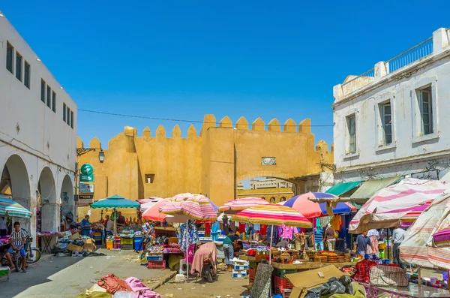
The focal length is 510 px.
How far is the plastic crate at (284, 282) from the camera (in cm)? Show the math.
Opposite edges: (274, 285), (293, 285)
Actual size ≈ 36.6 cm
Apparent size = 293 - 274 = 19 px
Depth = focal length * actual size / apparent size = 510 * 36.6 / 19 = 982.4 cm
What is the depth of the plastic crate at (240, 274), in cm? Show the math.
Opposite edges: (232, 274), (247, 274)
Actual size ≈ 40.8 cm
Apparent size = 247 - 232 = 15 px
Depth = focal length * actual size / apparent size = 510 * 40.8 / 15 = 1387.2 cm
